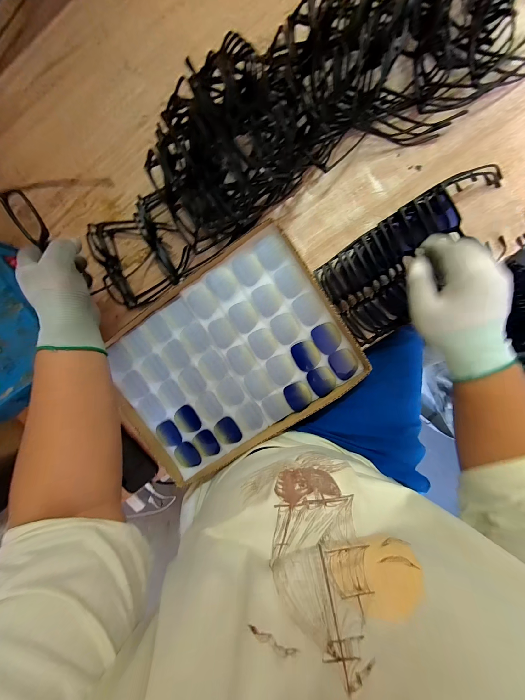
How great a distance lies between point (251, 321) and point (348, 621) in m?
0.35

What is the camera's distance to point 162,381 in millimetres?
452

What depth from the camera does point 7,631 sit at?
0.18 m

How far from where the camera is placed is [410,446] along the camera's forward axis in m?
0.42

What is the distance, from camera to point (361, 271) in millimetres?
384

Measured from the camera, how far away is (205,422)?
1.474 ft

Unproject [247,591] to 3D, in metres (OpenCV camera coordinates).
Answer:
(-0.012, 0.201, 0.208)

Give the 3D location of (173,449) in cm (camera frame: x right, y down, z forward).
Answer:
(-16.4, 18.4, 46.4)

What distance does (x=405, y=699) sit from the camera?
15.4 centimetres

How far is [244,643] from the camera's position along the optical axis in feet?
0.59

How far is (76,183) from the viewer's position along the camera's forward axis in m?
0.44

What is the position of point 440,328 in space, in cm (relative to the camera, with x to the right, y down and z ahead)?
(19.6, -2.4, 27.6)

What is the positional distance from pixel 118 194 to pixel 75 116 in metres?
0.14

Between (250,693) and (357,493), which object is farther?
(357,493)

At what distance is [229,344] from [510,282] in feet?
1.19

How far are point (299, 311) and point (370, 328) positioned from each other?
11.6 cm

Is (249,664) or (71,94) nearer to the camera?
(249,664)

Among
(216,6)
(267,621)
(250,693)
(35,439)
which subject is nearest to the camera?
(250,693)

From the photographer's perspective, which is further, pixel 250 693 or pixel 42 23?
pixel 42 23

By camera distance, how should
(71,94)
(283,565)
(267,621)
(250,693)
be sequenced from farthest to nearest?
(71,94) → (283,565) → (267,621) → (250,693)

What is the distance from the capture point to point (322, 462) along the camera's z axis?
1.064 ft

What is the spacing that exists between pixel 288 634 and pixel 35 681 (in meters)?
0.16

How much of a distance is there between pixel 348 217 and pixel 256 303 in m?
0.21
